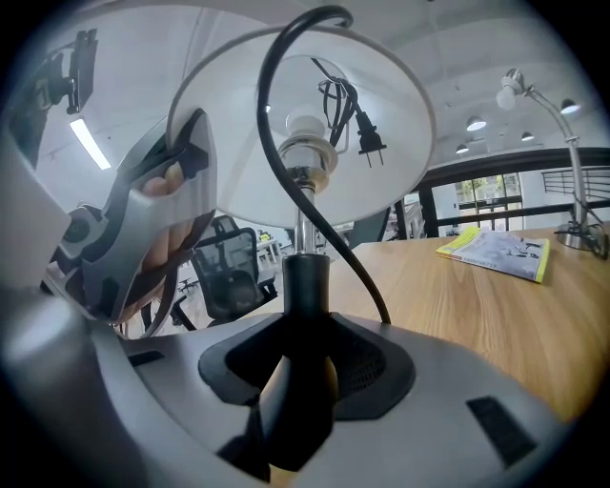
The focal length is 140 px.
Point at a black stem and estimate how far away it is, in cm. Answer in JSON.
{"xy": [307, 287], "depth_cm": 9.5}
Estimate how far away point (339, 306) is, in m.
0.26
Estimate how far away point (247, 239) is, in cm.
99.8
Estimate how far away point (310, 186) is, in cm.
10.6
